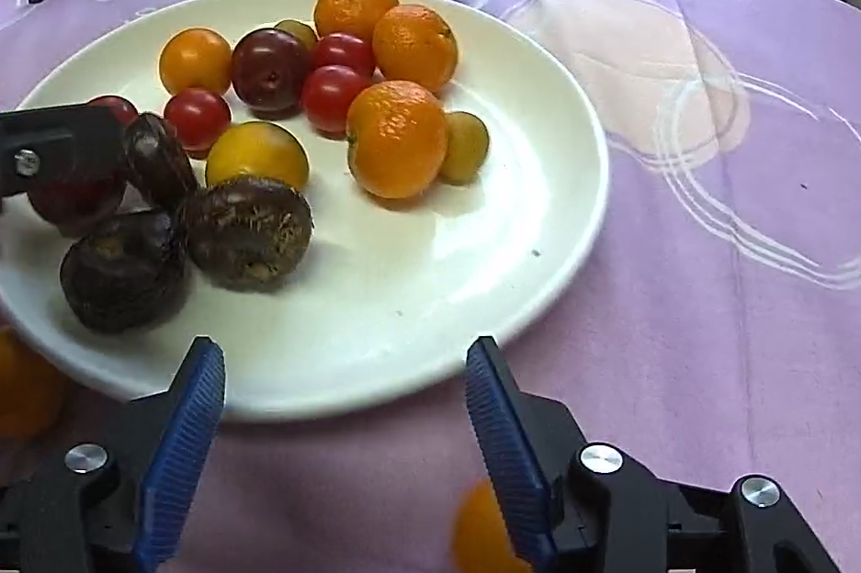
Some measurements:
Question: If one person said the small orange near (397, 134) is left of the dark fruit near (249, 230) and another said the dark fruit near (249, 230) is left of the small orange near (397, 134), which claim would be right, the first claim or the second claim?
Answer: the second claim

Question: Does a rightward nudge carry the dark fruit near (249, 230) away from the centre or toward the centre of the image?
Answer: toward the centre

Question: If this image loads line by line from the bottom up, which of the small orange near (397, 134) or the dark fruit near (249, 230) appears on screen first?
Answer: the dark fruit

